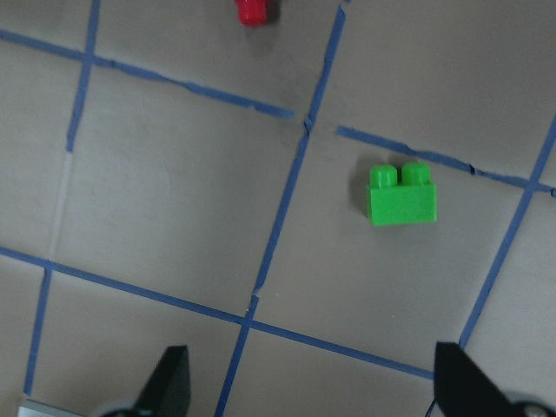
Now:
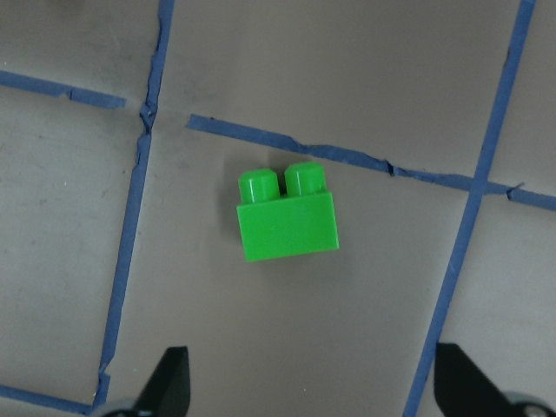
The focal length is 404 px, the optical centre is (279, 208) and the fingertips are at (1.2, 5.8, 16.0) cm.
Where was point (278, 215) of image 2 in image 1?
[397, 196]
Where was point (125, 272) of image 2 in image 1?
[279, 226]
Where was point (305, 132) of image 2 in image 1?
[415, 141]
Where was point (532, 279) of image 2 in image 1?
out of view
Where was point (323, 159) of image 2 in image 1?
[426, 160]
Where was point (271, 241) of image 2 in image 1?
[391, 213]
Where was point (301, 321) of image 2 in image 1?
[398, 269]
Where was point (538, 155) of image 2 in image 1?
out of view
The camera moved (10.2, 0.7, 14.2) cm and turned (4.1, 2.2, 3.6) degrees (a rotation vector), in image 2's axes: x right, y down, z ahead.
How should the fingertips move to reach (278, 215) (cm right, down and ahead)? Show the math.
Same point in image 1: (397, 196)
Lens distortion: small
Without the rotation = (397, 196) rotated by (-4.1, -2.2, -3.6) degrees = (380, 218)
Disparity in x = 380 − 278 = 102 px
Pixels from centre = 380 − 279 = 101 px
Depth = (focal length × move right − pixels from centre × move ahead) / disparity = (404 × 10.2 − 101 × 14.2) / 102 = (4120.8 − 1434.2) / 102 = 2686.6 / 102 = 26.3 cm
Right of the camera = (x − centre x) × depth / focal length = (278 − 279) × 26.3 / 404 = -0.1 cm
Down from the camera = (y − centre y) × depth / focal length = (215 − 208) × 26.3 / 404 = 0.5 cm
Offset = (right, down, depth) − fingertips = (-0.1, 0.5, 26.3) − (1.2, 5.8, 16.0) = (-1.3, -5.3, 10.3) cm
If I closed now, would that point be between the fingertips? no
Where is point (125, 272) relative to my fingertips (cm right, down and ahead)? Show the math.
Same point in image 1: (279, 226)
Lens distortion: small
Without the rotation = (279, 226) rotated by (-4.1, -2.2, -3.6) degrees = (265, 256)
Disparity in x = 265 − 125 = 140 px
Pixels from centre = 265 − 279 = -14 px
Depth = (focal length × move right − pixels from centre × move ahead) / disparity = (404 × 10.2 − (-14) × 14.2) / 140 = (4120.8 − (-198.8)) / 140 = 4319.6 / 140 = 30.9 cm
Right of the camera = (x − centre x) × depth / focal length = (125 − 279) × 30.9 / 404 = -11.8 cm
Down from the camera = (y − centre y) × depth / focal length = (272 − 208) × 30.9 / 404 = 4.9 cm
Offset = (right, down, depth) − fingertips = (-11.8, 4.9, 30.9) − (1.2, 5.8, 16.0) = (-13.0, -0.9, 14.9) cm
If I closed now, would that point be between the fingertips? no
